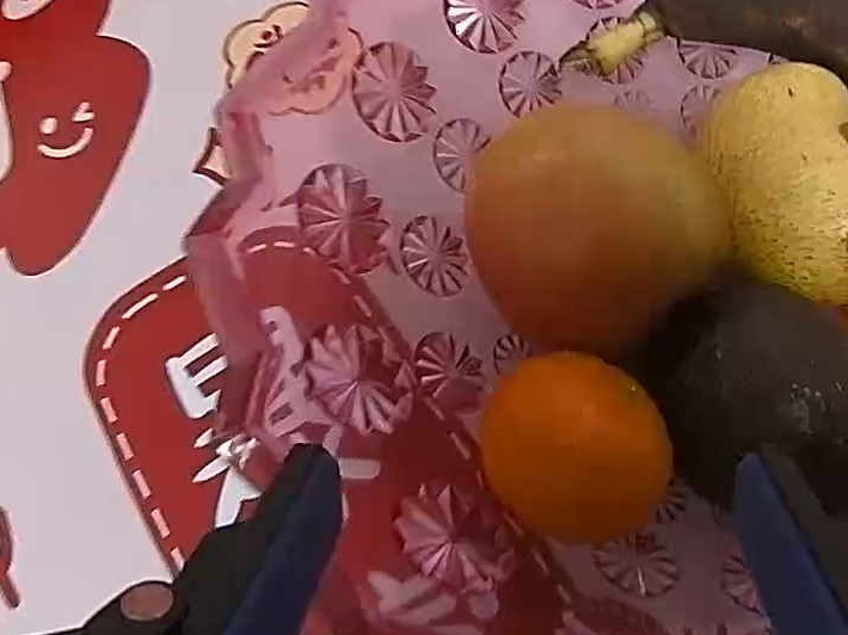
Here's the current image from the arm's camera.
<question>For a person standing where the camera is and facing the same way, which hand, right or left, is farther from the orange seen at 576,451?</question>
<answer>left</answer>
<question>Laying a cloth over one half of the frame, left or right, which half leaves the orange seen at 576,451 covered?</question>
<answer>right</answer>
